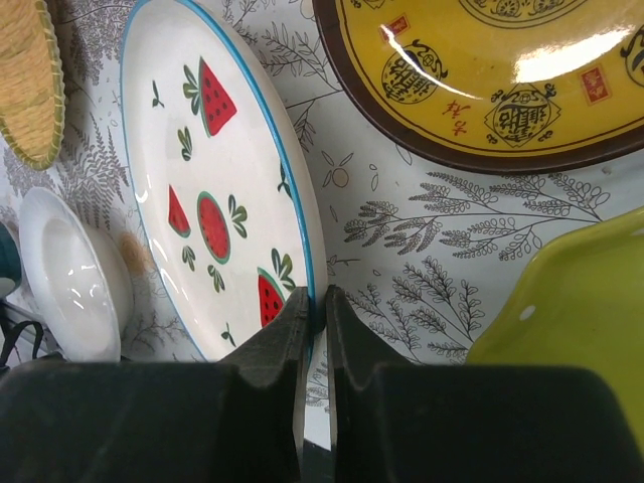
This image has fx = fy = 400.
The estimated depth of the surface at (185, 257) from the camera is 27 cm.
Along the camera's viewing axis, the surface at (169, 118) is 23 cm out.
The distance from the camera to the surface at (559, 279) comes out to 13 cm.
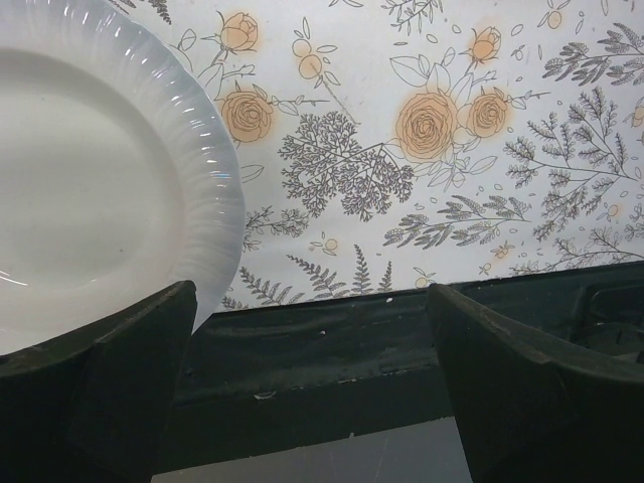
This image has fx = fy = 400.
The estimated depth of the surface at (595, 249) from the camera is 30 cm.
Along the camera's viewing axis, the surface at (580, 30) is 24 cm out.
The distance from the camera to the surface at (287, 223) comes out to 23 cm.
